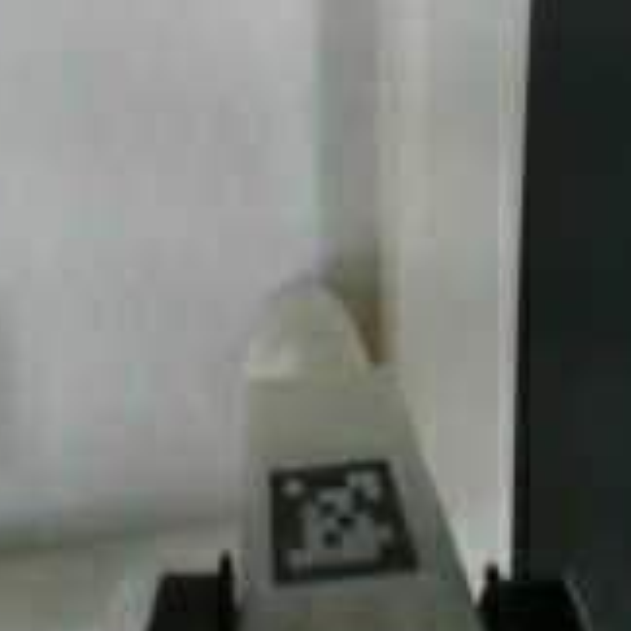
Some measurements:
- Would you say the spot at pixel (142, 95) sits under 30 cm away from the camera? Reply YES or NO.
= YES
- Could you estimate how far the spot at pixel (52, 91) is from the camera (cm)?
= 14.3
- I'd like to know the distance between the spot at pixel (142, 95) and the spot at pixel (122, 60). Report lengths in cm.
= 0.6
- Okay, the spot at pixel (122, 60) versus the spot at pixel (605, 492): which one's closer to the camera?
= spot at pixel (122, 60)
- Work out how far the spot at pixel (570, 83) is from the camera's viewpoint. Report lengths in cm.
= 15.9
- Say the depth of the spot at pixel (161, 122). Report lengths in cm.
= 14.7
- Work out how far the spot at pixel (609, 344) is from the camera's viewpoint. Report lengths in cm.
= 17.1
